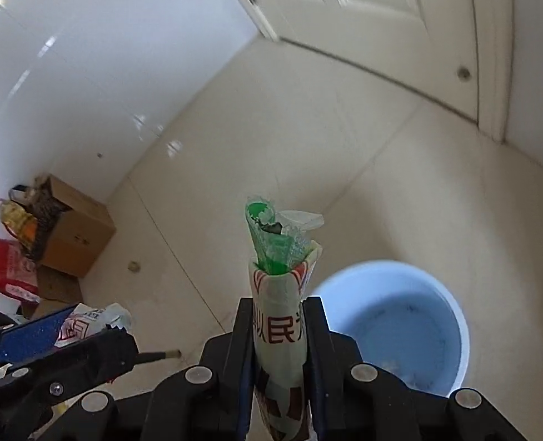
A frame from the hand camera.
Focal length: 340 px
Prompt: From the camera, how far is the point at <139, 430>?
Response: 6.5 cm.

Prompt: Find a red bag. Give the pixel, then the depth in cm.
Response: <6, 268>, 96.8 cm

